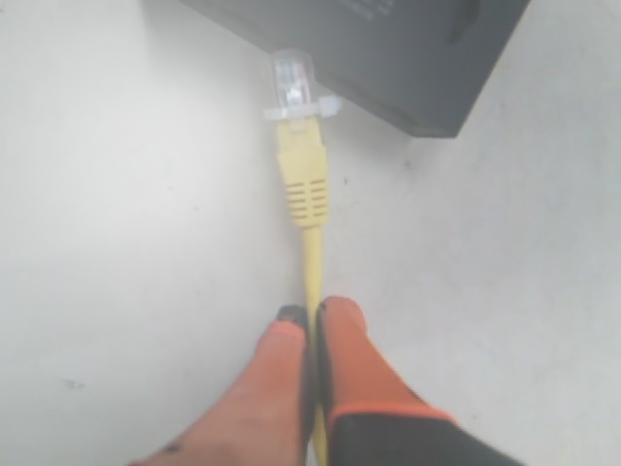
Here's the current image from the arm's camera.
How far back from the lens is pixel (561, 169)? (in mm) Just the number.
150
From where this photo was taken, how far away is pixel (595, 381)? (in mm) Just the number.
163
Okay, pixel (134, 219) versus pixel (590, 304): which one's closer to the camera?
pixel (134, 219)
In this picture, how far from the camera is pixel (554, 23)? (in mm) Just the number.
143
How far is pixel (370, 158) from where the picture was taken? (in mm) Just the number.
137
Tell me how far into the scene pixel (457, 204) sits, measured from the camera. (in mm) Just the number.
144
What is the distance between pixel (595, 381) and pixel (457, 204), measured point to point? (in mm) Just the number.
82
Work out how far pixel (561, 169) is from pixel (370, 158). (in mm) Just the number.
62
